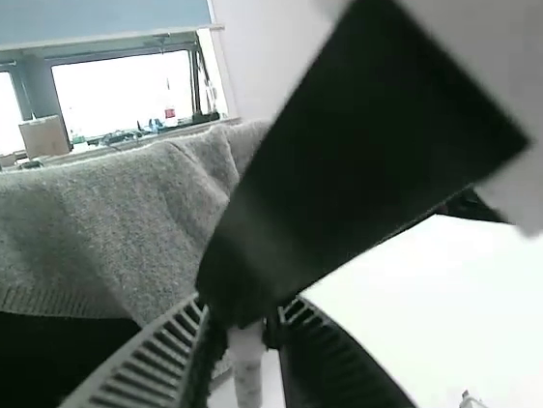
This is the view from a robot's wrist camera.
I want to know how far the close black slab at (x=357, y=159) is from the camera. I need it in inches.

2.6

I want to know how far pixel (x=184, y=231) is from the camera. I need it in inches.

15.7

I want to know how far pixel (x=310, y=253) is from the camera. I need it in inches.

3.1

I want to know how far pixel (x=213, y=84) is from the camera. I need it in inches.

125.4

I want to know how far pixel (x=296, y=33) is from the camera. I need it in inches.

111.0

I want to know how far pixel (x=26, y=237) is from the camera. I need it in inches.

14.3

